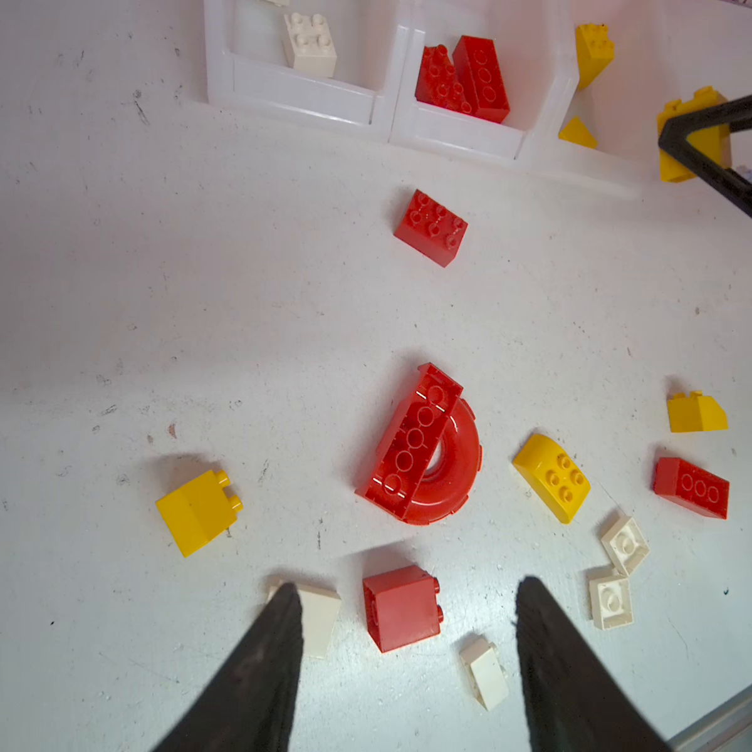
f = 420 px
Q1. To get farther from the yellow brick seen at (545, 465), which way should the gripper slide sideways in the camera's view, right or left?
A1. left

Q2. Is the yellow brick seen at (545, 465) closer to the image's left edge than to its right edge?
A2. no

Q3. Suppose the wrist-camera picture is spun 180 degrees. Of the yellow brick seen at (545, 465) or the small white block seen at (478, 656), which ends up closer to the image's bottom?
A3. the yellow brick

